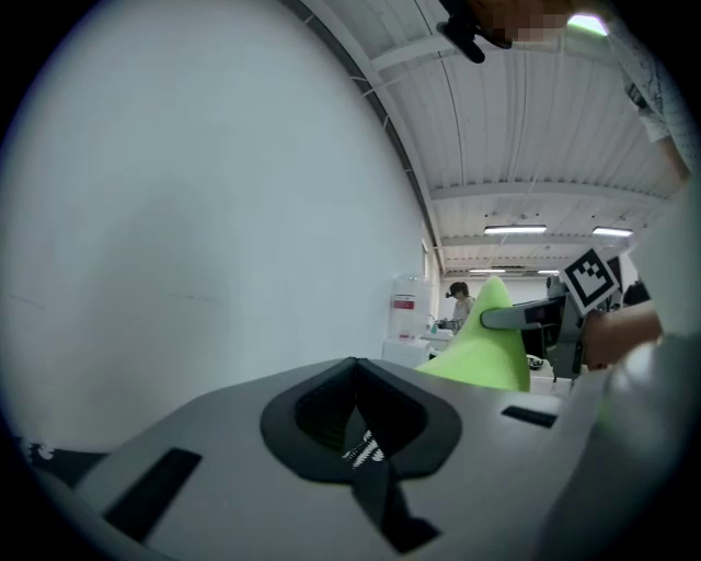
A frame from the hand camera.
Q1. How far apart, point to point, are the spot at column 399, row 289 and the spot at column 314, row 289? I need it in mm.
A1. Somewhere around 782 millimeters.

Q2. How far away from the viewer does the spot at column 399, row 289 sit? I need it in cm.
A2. Depth: 119.9 centimeters.

